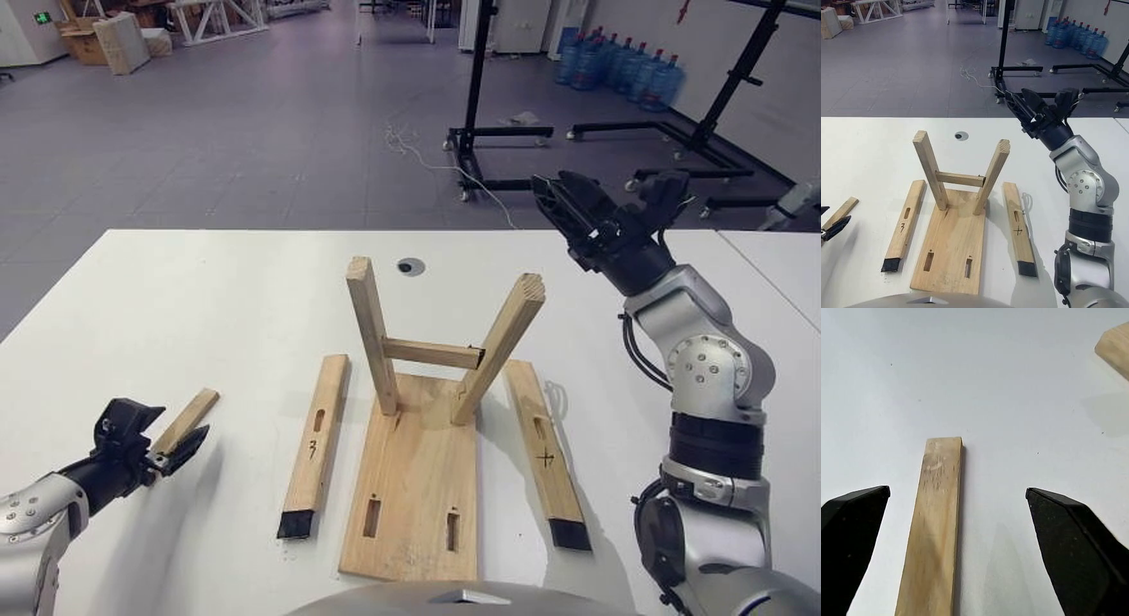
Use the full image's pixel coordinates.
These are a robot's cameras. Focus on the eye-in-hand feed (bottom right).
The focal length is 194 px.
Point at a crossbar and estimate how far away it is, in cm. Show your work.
Pixel: (936, 520)
Edge pixels: (911, 525), (957, 528)
Span in the image = √((957 − 911)² + (528 − 525)²) = 46 px
True span ≈ 2.7 cm
Depth = focal length × true span ÷ span in the image = 194 × 2.7 ÷ 46 = 11.4 cm
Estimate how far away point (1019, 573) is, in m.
0.11
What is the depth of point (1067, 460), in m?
0.14
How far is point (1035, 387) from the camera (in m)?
0.18
